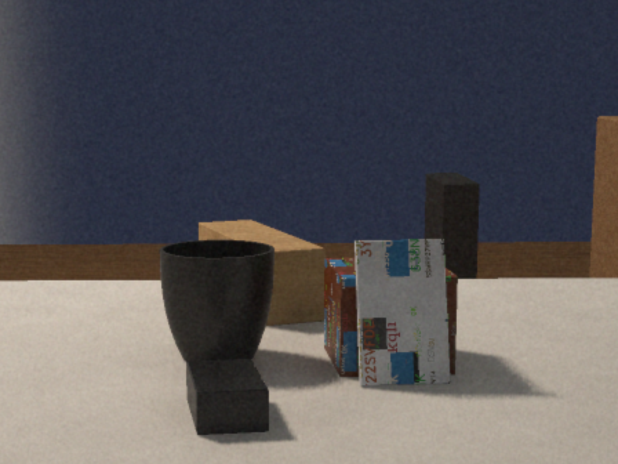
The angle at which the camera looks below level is 9°.
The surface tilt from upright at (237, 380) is 90°.
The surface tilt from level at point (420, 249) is 74°.
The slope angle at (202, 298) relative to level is 85°.
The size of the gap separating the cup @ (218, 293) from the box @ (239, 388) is 5.6 cm.
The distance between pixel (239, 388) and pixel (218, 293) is 11.2 cm.
